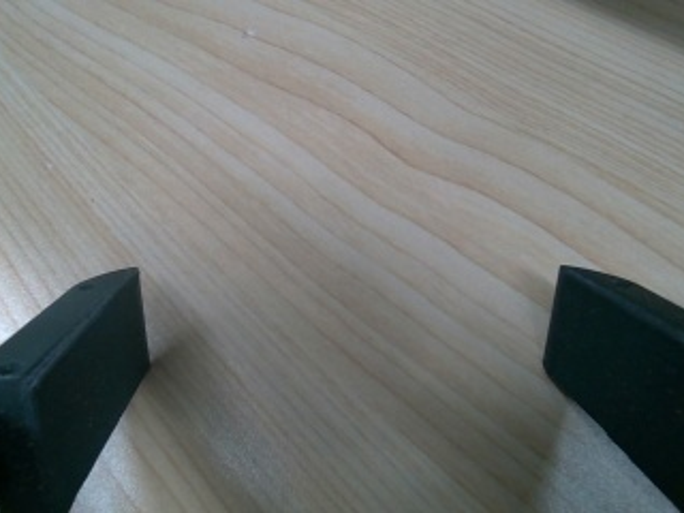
Query: Camera distance of pixel [437, 48]? (Unit: mm) Number only.
Result: 178
Query: Could you check if pixel [328, 99] is closer to the camera than 360 mm? True or false?
Result: True.
Query: Determine whether pixel [163, 319] is positioned at a distance of less than 90 mm from the camera. True or false?
Result: False.
Query: Give me the depth of pixel [646, 355]. (Unit: mm) Number only.
Result: 76
